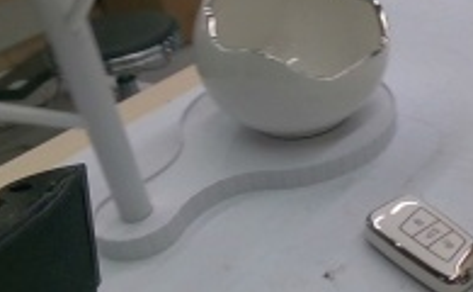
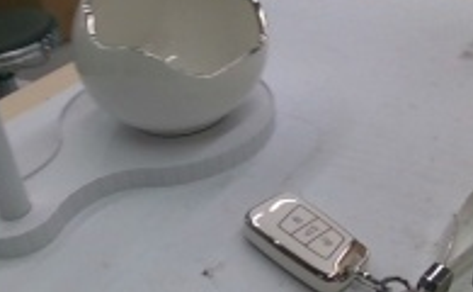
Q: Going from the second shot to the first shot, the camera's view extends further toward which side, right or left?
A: left
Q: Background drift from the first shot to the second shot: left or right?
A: left
